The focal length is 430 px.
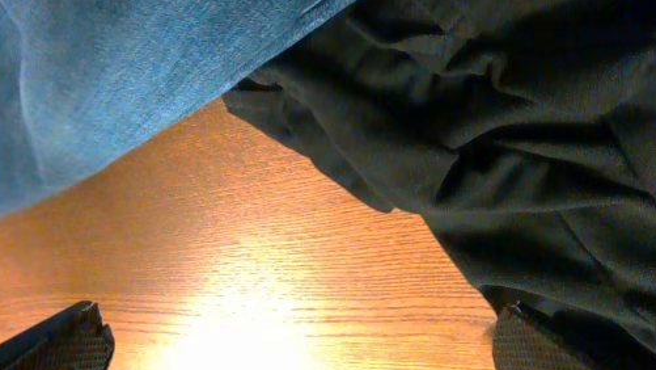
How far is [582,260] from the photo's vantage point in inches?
6.93

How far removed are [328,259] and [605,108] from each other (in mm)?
153

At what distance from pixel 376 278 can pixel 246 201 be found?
3.45 inches

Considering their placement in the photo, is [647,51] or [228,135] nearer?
[647,51]

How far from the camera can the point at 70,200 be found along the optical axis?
1.057ft

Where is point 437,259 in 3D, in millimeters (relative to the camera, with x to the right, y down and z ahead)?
(55, 37, 221)

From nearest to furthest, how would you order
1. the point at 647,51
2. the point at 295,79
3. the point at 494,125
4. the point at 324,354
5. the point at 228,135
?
the point at 647,51
the point at 494,125
the point at 295,79
the point at 228,135
the point at 324,354

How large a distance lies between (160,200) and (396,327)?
17.2 centimetres

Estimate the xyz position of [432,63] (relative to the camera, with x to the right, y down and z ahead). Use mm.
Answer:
(41, -48, 169)

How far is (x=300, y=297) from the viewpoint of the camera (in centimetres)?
26.5

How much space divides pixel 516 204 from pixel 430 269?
0.212 ft

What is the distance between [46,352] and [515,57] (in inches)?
6.37

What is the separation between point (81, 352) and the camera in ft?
0.27

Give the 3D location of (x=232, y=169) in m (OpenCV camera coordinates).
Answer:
(-0.057, -0.009, 0.251)

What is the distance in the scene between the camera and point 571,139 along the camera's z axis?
6.37 inches

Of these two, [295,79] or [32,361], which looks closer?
[32,361]

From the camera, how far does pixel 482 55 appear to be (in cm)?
15.9

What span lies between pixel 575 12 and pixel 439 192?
0.08 meters

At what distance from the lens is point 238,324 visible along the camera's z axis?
297mm

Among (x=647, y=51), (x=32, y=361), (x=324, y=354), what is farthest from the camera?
(x=324, y=354)

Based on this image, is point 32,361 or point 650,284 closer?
point 32,361

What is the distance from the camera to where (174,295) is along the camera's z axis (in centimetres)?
31.3

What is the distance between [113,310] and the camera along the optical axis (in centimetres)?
35.2
